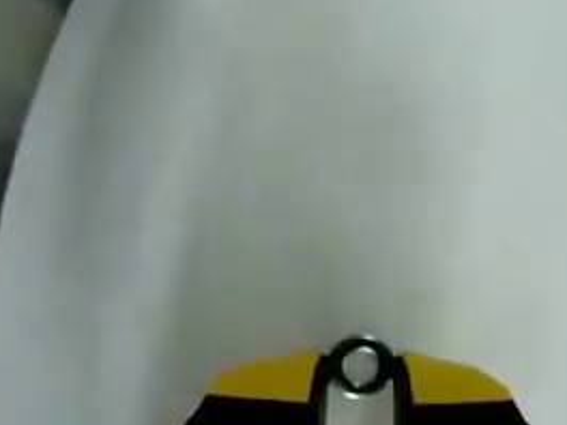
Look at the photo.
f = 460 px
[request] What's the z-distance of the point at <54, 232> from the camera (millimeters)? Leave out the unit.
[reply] 146
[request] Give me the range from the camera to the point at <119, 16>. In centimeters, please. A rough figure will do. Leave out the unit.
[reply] 15
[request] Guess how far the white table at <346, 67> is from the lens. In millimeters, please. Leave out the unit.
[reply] 139
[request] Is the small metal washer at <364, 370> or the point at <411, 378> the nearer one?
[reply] point at <411, 378>
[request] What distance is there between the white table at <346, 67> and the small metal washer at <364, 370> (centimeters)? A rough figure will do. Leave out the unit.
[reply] 9
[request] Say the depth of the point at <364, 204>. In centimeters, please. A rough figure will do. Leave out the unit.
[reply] 13
